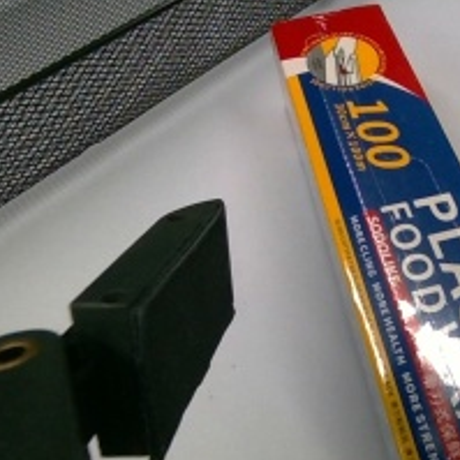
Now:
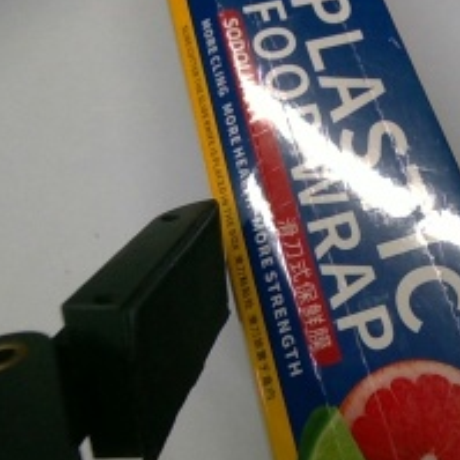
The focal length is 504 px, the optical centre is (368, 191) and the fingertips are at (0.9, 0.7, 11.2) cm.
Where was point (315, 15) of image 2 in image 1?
[432, 214]
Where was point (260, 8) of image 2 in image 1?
[392, 208]
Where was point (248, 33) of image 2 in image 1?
[386, 228]
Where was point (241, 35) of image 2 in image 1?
[381, 230]
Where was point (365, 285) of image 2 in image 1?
out of view
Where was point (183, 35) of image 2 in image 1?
[336, 226]
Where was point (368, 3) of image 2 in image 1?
out of view
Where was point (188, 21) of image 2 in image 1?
[339, 216]
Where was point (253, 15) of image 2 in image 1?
[388, 213]
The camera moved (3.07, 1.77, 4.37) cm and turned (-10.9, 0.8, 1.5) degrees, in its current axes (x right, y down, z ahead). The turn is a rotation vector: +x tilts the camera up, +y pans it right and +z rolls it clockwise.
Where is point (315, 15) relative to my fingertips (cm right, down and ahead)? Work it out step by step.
Match in image 1: (432, 214)
Lens distortion: small
Without the rotation = (432, 214) rotated by (10.9, -0.8, -1.5) degrees = (425, 116)
Disparity in x = 425 - 315 = 110 px
Pixels from centre = 425 - 368 = 57 px
Depth = (focal length × move right - pixels from centre × move ahead) / disparity = (504 × 3.07 - 57 × 4.37) / 110 = (1547.28 - 249.09) / 110 = 1298.19 / 110 = 11.8 cm
Right of the camera = (x - centre x) × depth / focal length = (315 - 368) × 11.8 / 504 = -1.2 cm
Down from the camera = (y - centre y) × depth / focal length = (15 - 191) × 11.8 / 504 = -4.1 cm
From the fingertips = (right, down, depth) - fingertips = (-1.2, -4.1, 11.8) - (0.9, 0.7, 11.2) = (-2.1, -4.8, 0.6) cm
If I closed now, would that point be between the fingertips? no
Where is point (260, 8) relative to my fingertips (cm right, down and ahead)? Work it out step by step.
Match in image 1: (392, 208)
Lens distortion: small
Without the rotation = (392, 208) rotated by (10.9, -0.8, -1.5) degrees = (384, 111)
Disparity in x = 384 - 260 = 124 px
Pixels from centre = 384 - 368 = 16 px
Depth = (focal length × move right - pixels from centre × move ahead) / disparity = (504 × 3.07 - 16 × 4.37) / 124 = (1547.28 - 69.92) / 124 = 1477.36 / 124 = 11.9 cm
Right of the camera = (x - centre x) × depth / focal length = (260 - 368) × 11.9 / 504 = -2.6 cm
Down from the camera = (y - centre y) × depth / focal length = (8 - 191) × 11.9 / 504 = -4.3 cm
From the fingertips = (right, down, depth) - fingertips = (-2.6, -4.3, 11.9) - (0.9, 0.7, 11.2) = (-3.5, -5.0, 0.7) cm
If I closed now, would that point be between the fingertips? no
